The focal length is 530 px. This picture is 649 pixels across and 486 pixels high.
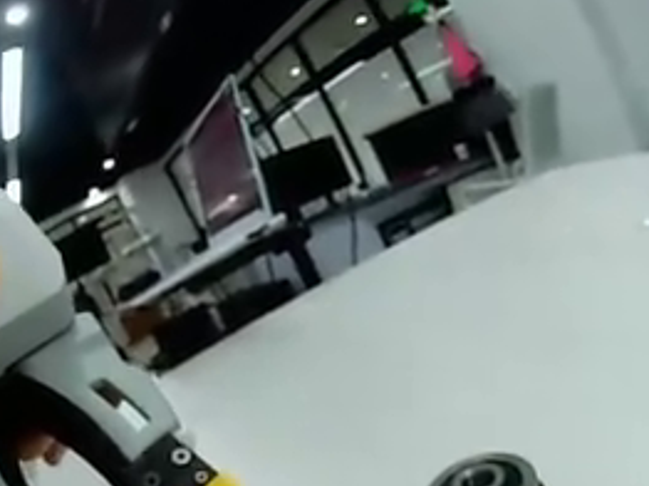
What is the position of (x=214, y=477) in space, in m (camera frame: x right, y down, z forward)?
(-0.032, 0.067, 0.138)

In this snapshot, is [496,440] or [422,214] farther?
[422,214]

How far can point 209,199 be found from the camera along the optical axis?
100.6 cm

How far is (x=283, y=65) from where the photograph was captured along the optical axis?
14.264 feet

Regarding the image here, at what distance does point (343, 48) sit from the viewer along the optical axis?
3.86 metres

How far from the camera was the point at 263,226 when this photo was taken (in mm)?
770

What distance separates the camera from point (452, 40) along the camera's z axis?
2.37 m

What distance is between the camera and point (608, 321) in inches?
11.51

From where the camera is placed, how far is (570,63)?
6.739 feet

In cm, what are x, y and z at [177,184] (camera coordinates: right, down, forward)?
(-138.2, -60.5, 492.8)

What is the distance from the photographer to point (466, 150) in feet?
8.41

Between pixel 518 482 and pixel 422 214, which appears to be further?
pixel 422 214

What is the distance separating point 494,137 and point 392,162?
37.29 inches

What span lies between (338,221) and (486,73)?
1.06 m

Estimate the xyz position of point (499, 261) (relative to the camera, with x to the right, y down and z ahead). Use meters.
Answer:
(0.178, 0.011, 0.520)

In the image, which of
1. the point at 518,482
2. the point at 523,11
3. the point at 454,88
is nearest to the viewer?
the point at 518,482

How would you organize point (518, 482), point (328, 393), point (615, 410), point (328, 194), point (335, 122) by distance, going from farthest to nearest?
point (335, 122) > point (328, 194) > point (328, 393) > point (615, 410) > point (518, 482)

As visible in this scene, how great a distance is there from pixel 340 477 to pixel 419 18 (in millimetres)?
3579

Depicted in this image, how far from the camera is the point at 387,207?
221.4cm

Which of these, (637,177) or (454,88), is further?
(454,88)

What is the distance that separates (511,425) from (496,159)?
92.72 inches

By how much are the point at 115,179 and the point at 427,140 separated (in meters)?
3.12

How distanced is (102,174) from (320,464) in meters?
4.97
